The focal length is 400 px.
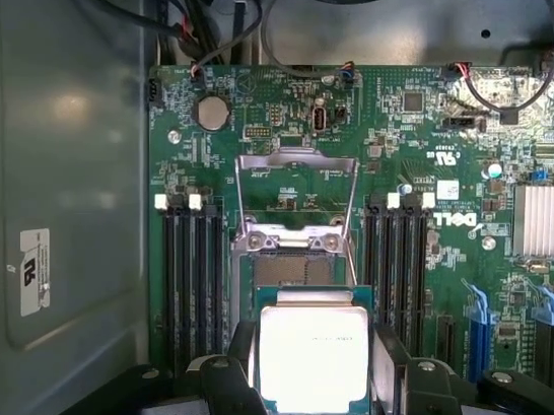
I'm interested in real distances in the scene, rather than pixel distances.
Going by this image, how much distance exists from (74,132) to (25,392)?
0.10 metres

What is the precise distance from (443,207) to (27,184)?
216 millimetres

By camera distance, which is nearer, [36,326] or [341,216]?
[36,326]

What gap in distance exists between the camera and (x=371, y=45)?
0.26 meters

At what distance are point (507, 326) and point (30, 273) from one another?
0.846ft

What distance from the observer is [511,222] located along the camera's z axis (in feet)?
0.79

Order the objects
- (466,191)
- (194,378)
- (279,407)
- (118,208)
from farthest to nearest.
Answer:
(466,191), (118,208), (279,407), (194,378)

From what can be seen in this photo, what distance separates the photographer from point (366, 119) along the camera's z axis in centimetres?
24.4

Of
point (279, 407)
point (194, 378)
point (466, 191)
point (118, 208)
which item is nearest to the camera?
point (194, 378)

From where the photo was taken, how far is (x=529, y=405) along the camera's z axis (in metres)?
0.09

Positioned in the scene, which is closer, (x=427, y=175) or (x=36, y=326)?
(x=36, y=326)

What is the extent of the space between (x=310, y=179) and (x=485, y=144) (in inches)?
4.24

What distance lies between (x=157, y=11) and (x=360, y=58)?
13.3cm

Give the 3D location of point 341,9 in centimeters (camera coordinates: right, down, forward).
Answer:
(4.1, -12.5, 25.6)

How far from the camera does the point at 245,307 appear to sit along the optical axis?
0.812 feet

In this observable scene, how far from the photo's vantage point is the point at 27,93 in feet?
0.45

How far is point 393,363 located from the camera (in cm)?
11.1

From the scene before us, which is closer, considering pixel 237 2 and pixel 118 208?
pixel 118 208

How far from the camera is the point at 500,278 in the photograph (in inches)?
9.54

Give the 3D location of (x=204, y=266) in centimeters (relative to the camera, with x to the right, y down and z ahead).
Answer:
(-4.5, 3.7, 24.8)

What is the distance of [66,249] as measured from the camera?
0.16 metres

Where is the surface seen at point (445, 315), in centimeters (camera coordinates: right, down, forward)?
(10.5, 6.7, 24.5)

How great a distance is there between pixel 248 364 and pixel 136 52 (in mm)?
199
